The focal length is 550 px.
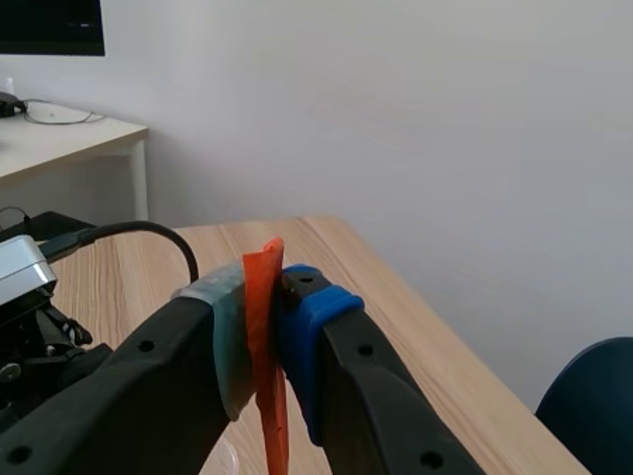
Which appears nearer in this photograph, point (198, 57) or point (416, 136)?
point (416, 136)

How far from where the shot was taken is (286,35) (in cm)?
108.4

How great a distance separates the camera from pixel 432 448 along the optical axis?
0.07m

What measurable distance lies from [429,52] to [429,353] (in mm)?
541

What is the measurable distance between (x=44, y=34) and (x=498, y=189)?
3.376 ft

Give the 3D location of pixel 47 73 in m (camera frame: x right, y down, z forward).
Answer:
(-0.697, -0.423, 1.456)

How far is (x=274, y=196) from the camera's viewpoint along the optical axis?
124.4 cm

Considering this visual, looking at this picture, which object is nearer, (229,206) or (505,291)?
(505,291)

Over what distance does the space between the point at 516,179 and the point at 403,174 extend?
211 mm

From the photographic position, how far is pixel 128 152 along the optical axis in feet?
4.47

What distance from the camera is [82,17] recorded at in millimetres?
1245

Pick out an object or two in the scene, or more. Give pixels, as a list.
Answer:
- orange tag [271,361]

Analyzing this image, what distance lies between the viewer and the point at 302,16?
1.05 m

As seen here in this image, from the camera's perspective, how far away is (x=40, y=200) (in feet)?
4.80

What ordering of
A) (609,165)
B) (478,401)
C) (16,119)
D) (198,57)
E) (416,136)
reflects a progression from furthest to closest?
(16,119) → (198,57) → (416,136) → (609,165) → (478,401)

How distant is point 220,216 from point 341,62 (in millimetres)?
496

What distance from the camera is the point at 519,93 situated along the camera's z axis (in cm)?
90.2

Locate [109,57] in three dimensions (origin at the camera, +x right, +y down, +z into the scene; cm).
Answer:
(-49.3, -42.8, 134.1)
